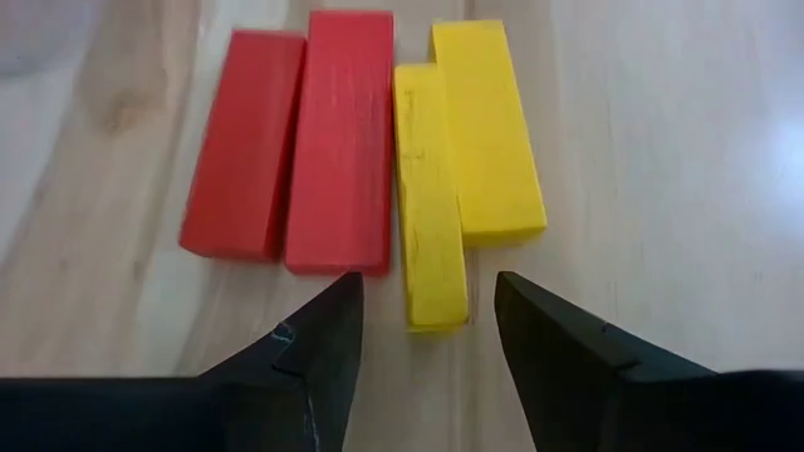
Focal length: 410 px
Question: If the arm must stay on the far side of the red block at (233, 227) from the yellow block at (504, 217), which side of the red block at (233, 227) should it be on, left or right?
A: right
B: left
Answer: B: left

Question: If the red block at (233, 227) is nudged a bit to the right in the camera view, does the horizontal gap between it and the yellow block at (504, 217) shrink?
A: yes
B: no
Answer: A: yes

